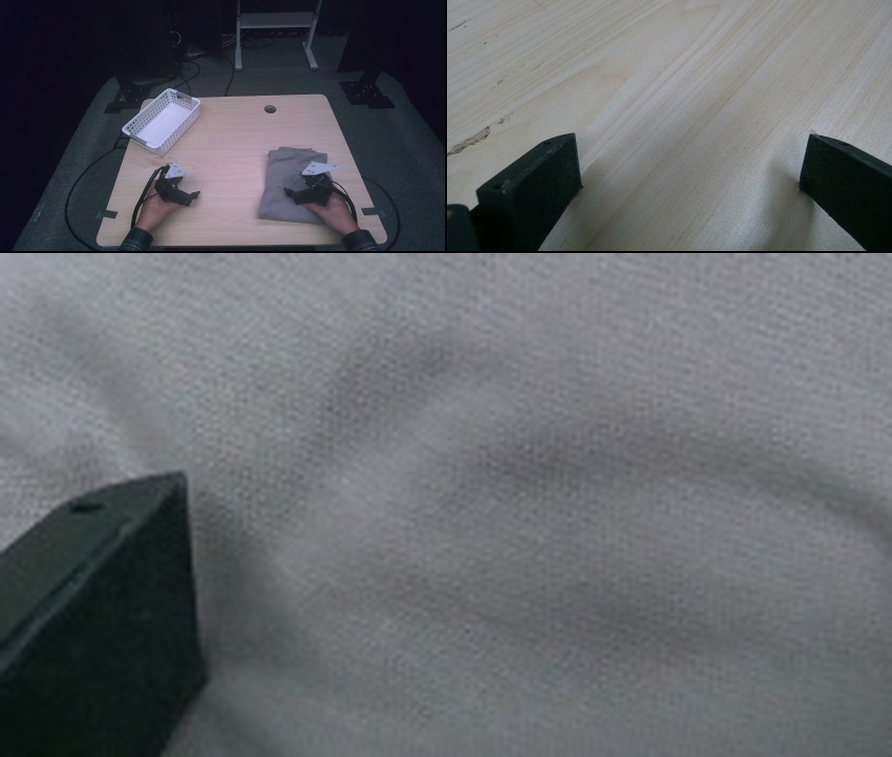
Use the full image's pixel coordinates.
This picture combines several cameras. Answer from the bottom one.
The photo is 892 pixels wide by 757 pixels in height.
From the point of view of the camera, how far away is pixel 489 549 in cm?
11.5

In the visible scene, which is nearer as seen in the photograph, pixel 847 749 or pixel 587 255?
pixel 847 749

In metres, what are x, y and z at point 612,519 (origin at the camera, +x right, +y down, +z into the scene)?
(0.021, 0.002, 0.115)

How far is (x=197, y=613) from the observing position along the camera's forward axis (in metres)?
0.114

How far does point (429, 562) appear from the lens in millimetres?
115

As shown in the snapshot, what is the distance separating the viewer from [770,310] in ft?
0.425

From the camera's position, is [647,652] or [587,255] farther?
[587,255]

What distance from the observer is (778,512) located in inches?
4.48

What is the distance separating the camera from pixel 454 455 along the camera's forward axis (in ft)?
0.394

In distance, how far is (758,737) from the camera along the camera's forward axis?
0.101 metres

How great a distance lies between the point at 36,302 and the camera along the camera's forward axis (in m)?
0.119

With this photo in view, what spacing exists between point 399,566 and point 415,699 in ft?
0.054

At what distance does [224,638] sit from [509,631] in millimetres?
34

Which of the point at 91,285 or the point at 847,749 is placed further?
the point at 91,285

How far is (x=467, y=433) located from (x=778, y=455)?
0.131 feet

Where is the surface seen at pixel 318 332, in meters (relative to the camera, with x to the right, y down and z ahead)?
(-0.017, -0.023, 0.125)

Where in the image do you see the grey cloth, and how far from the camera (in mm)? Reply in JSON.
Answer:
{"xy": [607, 327], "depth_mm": 128}
